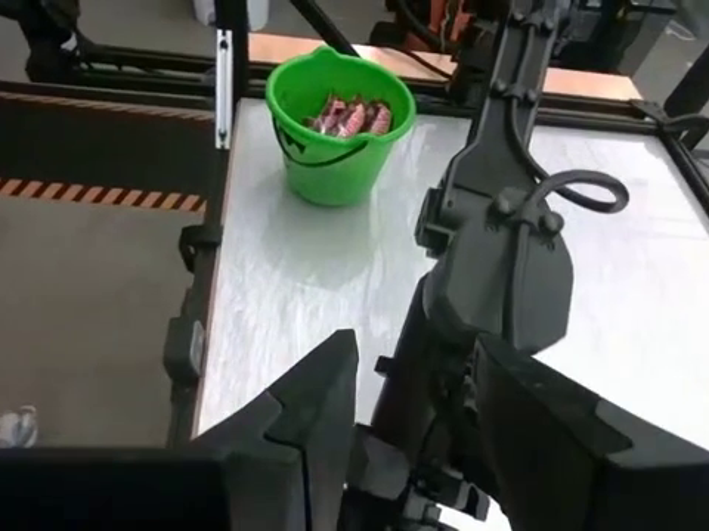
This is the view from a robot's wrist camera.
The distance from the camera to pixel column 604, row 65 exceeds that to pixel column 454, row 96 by 1.452 m.
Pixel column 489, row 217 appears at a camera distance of 0.228 m.
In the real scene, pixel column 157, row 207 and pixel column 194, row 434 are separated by 1.349 m, point to point.
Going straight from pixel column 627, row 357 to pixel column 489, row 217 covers 0.432 m.
